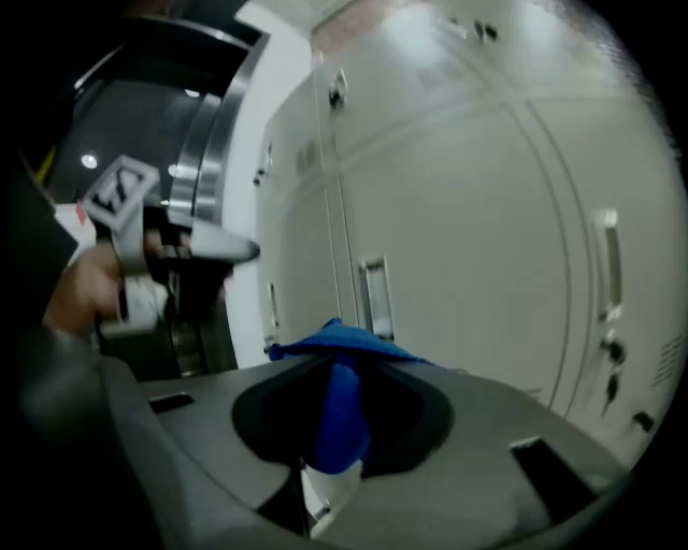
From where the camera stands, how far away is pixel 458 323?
0.511 ft

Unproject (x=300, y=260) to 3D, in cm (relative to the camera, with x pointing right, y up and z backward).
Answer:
(-8.7, 2.5, -30.8)

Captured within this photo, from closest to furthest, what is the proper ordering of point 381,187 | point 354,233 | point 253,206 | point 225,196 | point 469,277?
1. point 469,277
2. point 381,187
3. point 354,233
4. point 225,196
5. point 253,206

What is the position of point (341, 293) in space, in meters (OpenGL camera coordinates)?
(-0.006, -0.032, -0.253)

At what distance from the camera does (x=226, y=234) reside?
0.411 feet

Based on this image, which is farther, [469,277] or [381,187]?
[381,187]

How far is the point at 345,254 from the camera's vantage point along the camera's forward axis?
24.2 cm

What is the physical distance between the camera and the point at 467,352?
148mm

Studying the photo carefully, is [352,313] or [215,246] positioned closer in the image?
[215,246]

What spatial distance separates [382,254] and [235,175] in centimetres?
55.0

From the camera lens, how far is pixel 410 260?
0.611 ft

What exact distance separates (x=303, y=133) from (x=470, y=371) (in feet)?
1.69

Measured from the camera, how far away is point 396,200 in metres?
0.19

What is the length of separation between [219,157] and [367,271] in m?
0.58

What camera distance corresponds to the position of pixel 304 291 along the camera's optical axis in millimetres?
305

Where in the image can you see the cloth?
[341, 418]

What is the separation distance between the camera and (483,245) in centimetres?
13.7

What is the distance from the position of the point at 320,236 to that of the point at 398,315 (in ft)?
0.57
